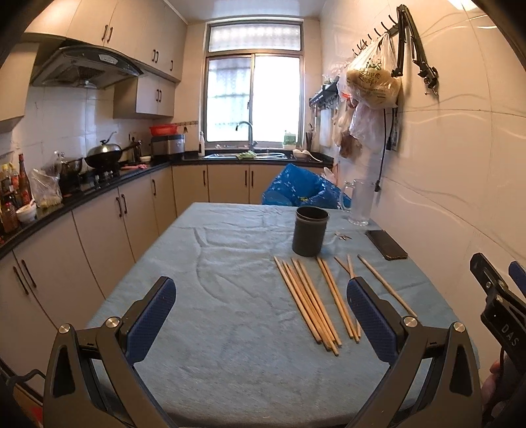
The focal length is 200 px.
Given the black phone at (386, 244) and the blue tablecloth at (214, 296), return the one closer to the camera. blue tablecloth
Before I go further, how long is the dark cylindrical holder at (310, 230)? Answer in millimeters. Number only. 126
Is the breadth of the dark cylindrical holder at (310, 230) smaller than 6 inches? Yes.
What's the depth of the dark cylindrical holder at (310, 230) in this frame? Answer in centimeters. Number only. 44.2
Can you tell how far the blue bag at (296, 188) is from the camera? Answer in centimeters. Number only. 103.4
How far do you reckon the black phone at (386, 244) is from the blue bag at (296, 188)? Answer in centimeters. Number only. 60.6
